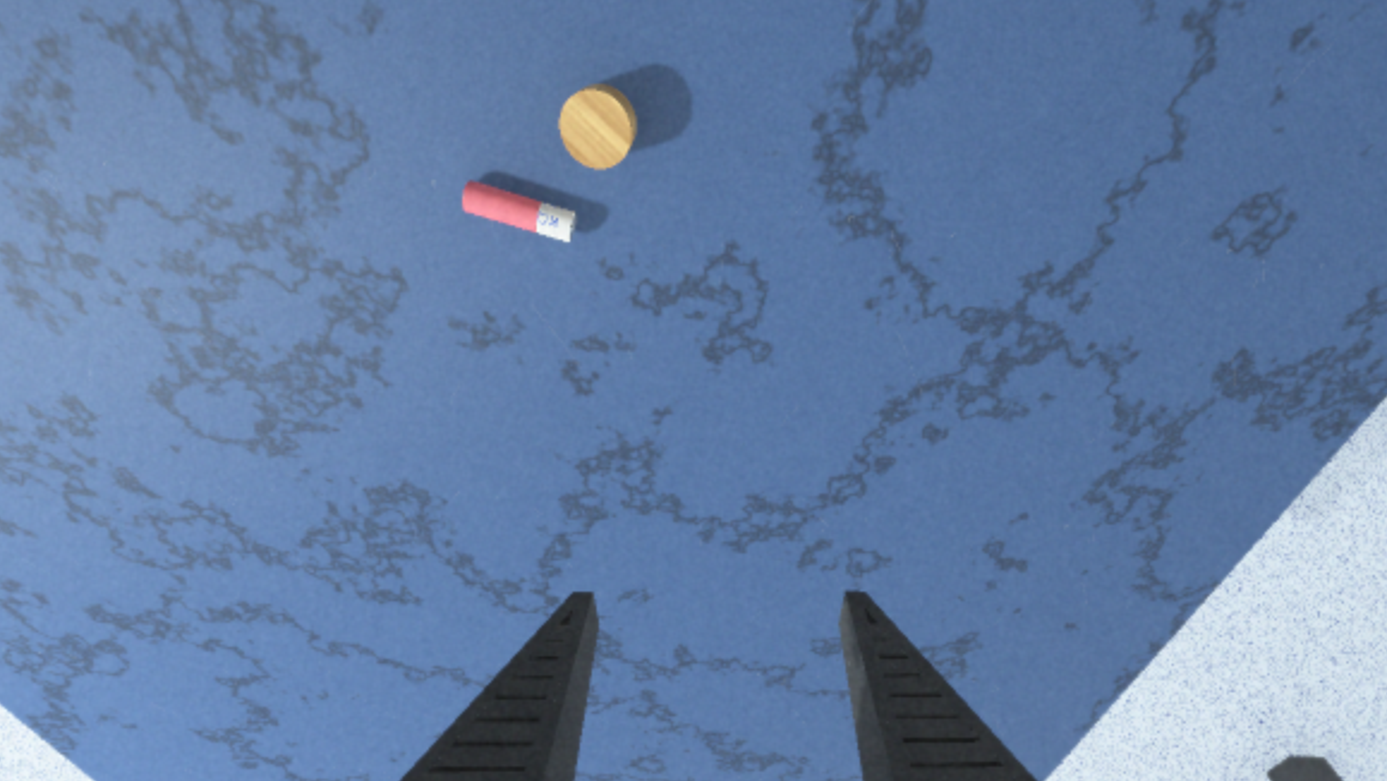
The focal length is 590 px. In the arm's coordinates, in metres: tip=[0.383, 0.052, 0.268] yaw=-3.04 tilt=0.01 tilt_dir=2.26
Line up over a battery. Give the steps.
Battery: pixel (518, 212)
Going straight down, the gripper lands at: (718, 239)
Gap right in the image: about -0.095 m
Gap up in the image: about 0.017 m
Image right, in the arm's axes = (cos(yaw), sin(yaw)) = (cos(-3.04), sin(-3.04)) = (-0.995, -0.101)
Image up, in the arm's axes = (-sin(yaw), cos(yaw)) = (0.101, -0.995)
Move = gap right * image right + gap up * image up = -0.095 * (-0.995, -0.101) + 0.017 * (0.101, -0.995) = (0.096, -0.007) m
Target = tip + move = (0.383, 0.052) + (0.096, -0.007) = (0.479, 0.045) m
Length of the move = sqrt(0.096^2 + (-0.007)^2) = 0.096 m
Lined up before moving (within 0.02 m)? 0.096 >= 0.02, so no
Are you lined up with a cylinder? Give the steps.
Cylinder: pixel (597, 125)
Going straight down, the gripper lands at: (718, 239)
Gap right in the image: about -0.052 m
Gap up in the image: about 0.055 m
Image right, in the arm's axes = (cos(yaw), sin(yaw)) = (cos(-3.04), sin(-3.04)) = (-0.995, -0.101)
Image up, in the arm's axes = (-sin(yaw), cos(yaw)) = (0.101, -0.995)
Move = gap right * image right + gap up * image up = -0.052 * (-0.995, -0.101) + 0.055 * (0.101, -0.995) = (0.057, -0.049) m
Target = tip + move = (0.383, 0.052) + (0.057, -0.049) = (0.440, 0.003) m
Length of the move = sqrt(0.057^2 + (-0.049)^2) = 0.075 m
Lined up (within 0.02 m)? 0.075 >= 0.02, so no
